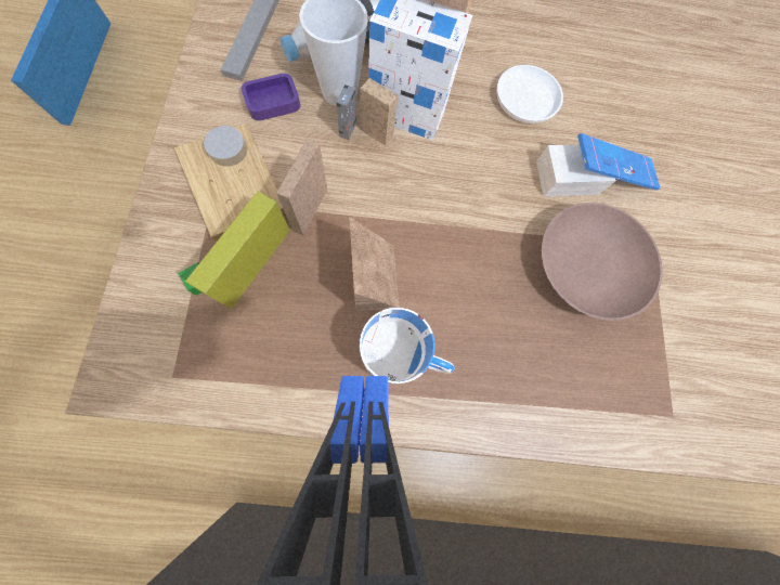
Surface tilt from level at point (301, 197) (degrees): 90°
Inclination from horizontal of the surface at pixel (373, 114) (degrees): 90°
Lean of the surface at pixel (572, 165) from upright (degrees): 90°
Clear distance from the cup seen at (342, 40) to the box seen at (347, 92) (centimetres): 1.7 centimetres
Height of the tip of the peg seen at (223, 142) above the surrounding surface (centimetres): 1.6 centimetres
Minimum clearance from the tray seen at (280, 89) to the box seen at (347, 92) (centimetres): 7.0 centimetres
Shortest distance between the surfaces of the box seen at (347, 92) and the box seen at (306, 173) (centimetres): 8.3 centimetres
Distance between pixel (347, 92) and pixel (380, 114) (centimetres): 4.9 centimetres
